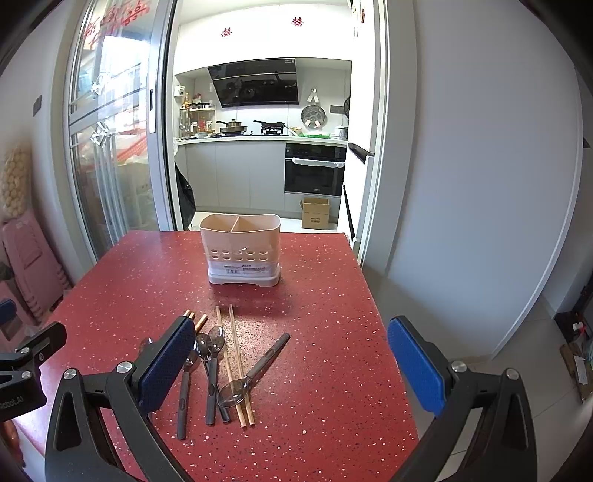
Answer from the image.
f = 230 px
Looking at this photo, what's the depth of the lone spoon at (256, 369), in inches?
11.9
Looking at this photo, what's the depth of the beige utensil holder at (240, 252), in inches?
17.1
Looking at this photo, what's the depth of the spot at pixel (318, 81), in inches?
73.8
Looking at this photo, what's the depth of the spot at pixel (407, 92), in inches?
14.0
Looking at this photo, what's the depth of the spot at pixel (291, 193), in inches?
80.9
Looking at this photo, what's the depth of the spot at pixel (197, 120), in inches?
83.8
